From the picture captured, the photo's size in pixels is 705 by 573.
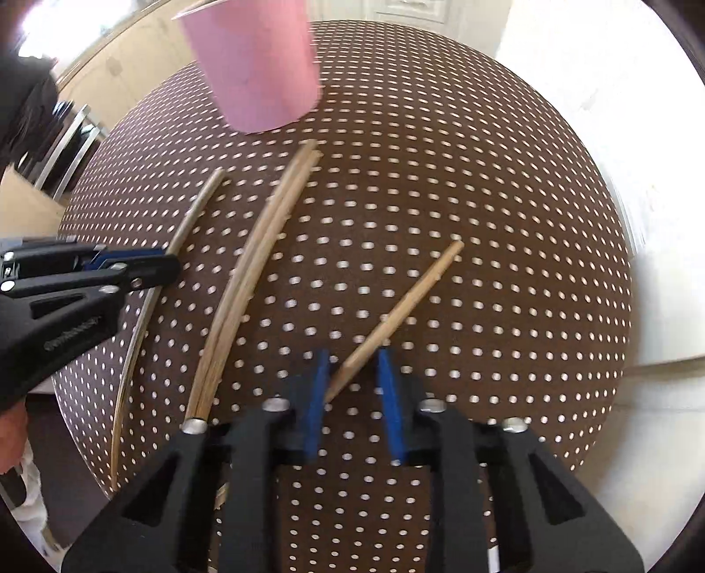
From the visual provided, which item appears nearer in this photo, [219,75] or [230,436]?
[230,436]

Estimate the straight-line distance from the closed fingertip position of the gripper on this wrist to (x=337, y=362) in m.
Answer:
0.008

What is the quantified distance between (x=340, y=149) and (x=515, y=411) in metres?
0.191

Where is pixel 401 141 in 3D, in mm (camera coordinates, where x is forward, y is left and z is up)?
(163, -33, 100)

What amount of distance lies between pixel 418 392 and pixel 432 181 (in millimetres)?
126

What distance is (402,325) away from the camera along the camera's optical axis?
0.134m

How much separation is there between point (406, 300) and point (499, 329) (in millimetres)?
55

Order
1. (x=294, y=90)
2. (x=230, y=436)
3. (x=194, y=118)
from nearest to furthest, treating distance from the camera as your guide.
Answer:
(x=230, y=436), (x=294, y=90), (x=194, y=118)

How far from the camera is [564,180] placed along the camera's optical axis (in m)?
0.159

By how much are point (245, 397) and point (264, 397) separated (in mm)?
11

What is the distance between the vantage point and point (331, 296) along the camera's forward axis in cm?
13.8

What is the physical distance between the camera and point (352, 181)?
155 millimetres

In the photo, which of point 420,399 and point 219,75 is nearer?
point 420,399

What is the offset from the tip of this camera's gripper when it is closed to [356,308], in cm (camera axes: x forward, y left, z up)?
(0.7, -0.1, 2.7)

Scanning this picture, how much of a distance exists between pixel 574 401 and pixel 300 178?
22.2 centimetres

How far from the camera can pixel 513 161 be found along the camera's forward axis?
0.526 ft

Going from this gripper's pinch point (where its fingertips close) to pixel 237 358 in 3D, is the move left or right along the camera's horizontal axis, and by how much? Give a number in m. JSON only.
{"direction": "left", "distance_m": 0.062}

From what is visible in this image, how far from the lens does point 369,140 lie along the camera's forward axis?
0.537 ft

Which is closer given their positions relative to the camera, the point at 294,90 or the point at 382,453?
the point at 382,453

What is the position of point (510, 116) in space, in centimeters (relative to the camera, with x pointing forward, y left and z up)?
(17.4, -13.9, 15.2)

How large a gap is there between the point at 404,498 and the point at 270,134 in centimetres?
24.5

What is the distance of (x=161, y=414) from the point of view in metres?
0.123

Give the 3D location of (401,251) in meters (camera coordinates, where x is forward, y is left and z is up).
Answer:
(0.144, -0.026, 0.020)

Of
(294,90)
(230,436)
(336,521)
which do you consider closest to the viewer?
(230,436)

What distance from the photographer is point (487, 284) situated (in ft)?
0.453

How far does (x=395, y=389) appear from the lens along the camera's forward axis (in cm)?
9.0

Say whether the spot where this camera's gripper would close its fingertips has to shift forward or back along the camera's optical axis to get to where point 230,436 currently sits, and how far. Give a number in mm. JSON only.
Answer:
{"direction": "back", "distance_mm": 63}
